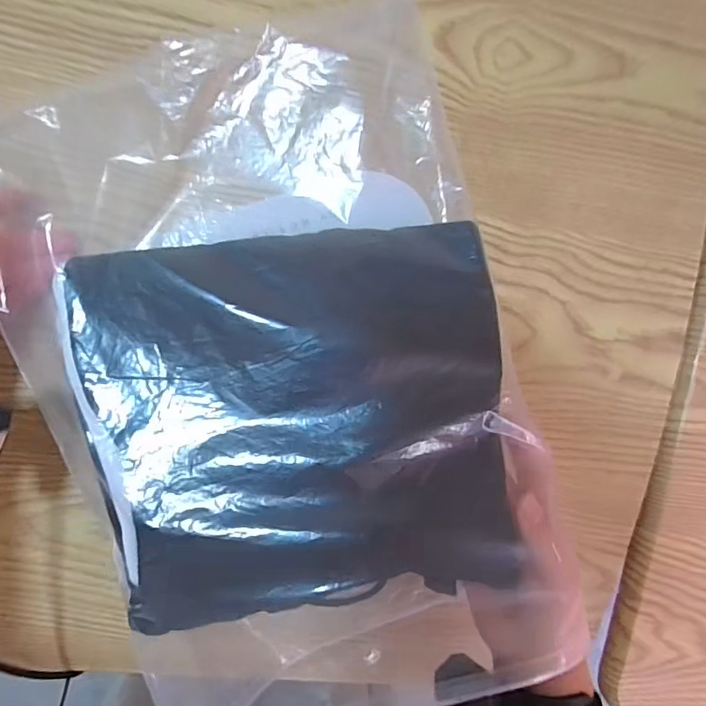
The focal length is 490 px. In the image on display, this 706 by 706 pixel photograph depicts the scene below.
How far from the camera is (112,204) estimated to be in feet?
0.989

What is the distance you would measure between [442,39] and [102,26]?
0.217 m

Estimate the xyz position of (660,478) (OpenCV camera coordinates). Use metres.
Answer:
(0.236, 0.097, 0.389)

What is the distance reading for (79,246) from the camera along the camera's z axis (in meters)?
0.302

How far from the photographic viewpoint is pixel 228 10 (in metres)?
0.318

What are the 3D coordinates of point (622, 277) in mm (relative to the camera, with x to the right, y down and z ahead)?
(194, -54, 372)

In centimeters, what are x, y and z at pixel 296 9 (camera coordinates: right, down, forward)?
(-3.7, -21.8, 32.2)

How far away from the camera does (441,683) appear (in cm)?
29.1

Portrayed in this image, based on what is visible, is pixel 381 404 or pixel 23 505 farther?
pixel 23 505

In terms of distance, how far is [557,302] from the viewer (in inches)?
14.52

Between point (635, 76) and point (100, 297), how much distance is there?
1.253 ft

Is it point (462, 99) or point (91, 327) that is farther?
point (462, 99)

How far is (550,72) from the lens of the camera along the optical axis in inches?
13.89

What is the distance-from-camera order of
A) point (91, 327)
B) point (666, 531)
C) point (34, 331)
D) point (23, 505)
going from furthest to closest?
point (666, 531)
point (23, 505)
point (34, 331)
point (91, 327)

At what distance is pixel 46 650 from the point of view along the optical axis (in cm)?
32.8

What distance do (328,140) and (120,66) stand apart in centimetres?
13.1

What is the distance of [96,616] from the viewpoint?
334 mm

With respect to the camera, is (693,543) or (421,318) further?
(693,543)

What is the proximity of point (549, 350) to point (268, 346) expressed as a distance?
0.216 meters

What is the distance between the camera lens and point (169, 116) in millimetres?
288

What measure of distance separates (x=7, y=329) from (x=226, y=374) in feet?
0.425

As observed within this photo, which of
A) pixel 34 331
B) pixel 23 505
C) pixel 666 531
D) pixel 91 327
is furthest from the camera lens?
pixel 666 531

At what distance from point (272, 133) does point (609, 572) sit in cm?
40.8
